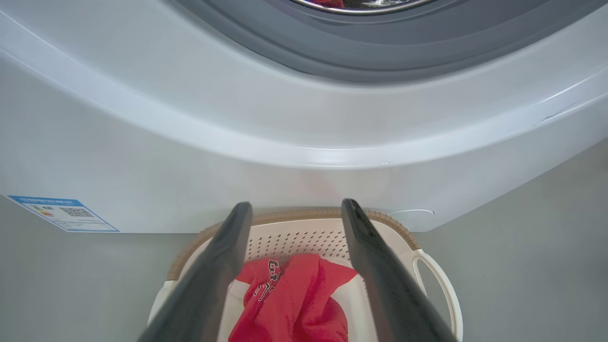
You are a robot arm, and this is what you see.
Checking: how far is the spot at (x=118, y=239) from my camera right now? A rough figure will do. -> 32 centimeters.
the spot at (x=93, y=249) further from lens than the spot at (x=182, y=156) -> Yes.
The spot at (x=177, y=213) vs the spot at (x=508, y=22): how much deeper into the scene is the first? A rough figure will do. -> 12 centimeters.
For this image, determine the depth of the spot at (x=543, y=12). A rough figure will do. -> 12 centimeters.
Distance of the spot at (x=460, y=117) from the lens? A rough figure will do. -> 19 centimeters.
